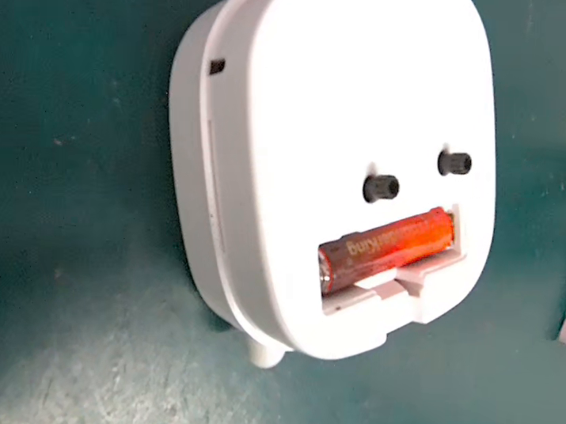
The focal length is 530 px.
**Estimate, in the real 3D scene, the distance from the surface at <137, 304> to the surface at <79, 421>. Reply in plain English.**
Between the surface at <137, 304> and the surface at <79, 421>, the distance is 3.0 cm.

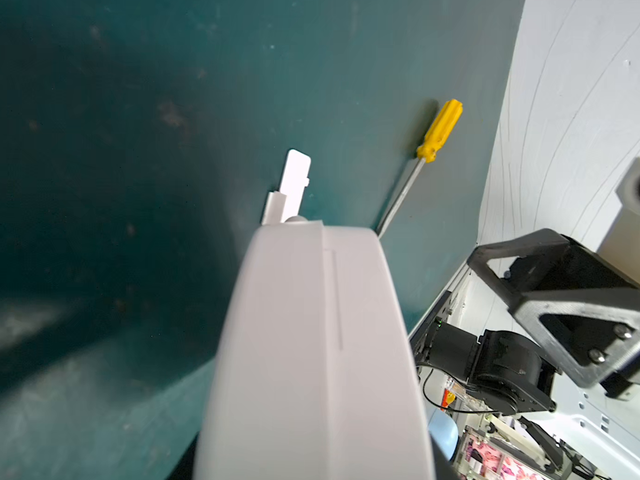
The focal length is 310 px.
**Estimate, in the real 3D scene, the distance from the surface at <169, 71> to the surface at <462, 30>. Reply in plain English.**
Between the surface at <169, 71> and the surface at <462, 30>, the distance is 29.3 cm.

